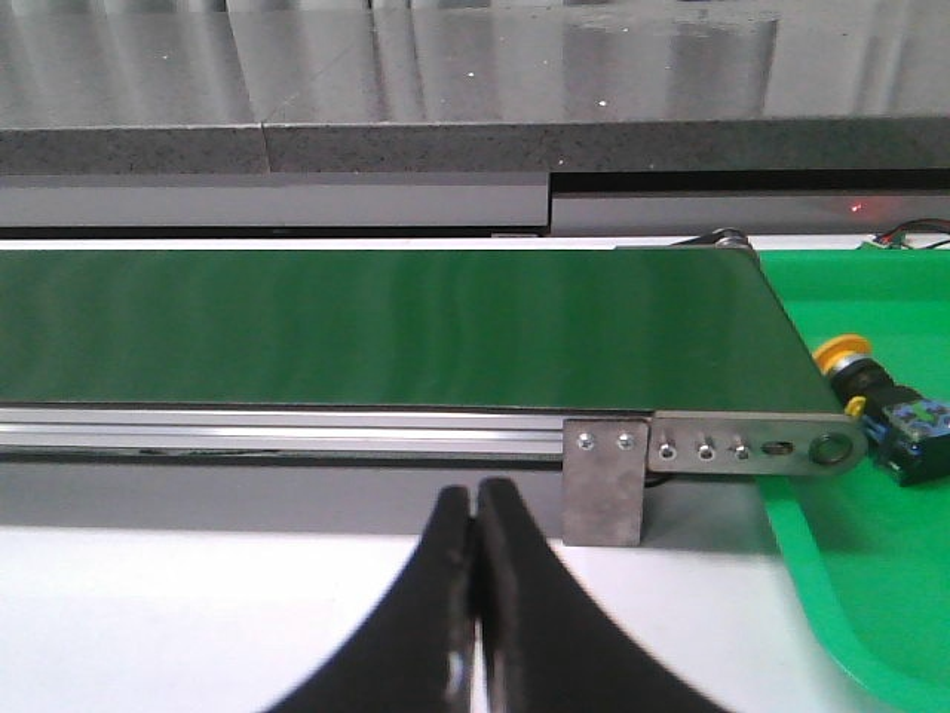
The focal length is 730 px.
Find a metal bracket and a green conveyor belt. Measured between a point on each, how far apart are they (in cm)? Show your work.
Metal bracket: pixel (607, 479), depth ≈ 30.2 cm
Green conveyor belt: pixel (388, 329), depth ≈ 34.9 cm
Gap in the image plane ≈ 11.5 cm
Depth gap = 34.9 − 30.2 = 4.7 cm
Total distance = √(gap in the image plane² + depth gap²) = √(11.5² + 4.7²) = 12.4 cm
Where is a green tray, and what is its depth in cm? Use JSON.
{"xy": [861, 596], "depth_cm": 29.2}
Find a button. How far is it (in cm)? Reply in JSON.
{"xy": [886, 406], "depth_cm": 34.6}
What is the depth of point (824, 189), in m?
0.58
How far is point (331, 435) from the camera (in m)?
0.31
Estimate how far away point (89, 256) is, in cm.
42.8
